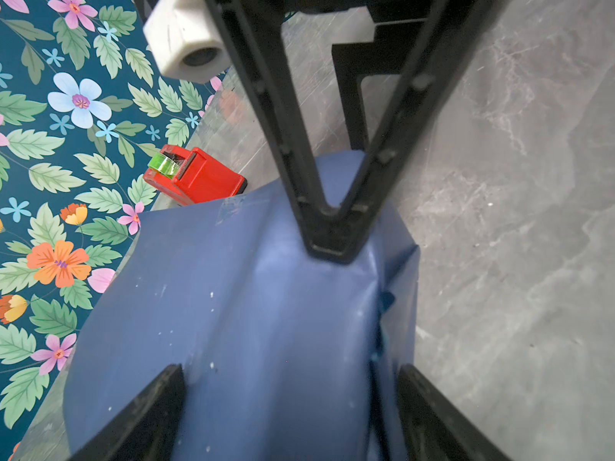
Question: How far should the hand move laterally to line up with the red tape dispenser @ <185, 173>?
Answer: left by 10.7 cm

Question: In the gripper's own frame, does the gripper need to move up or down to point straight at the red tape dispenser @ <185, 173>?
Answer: up

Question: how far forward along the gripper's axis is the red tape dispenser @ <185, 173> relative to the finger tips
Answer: ~20.3 cm

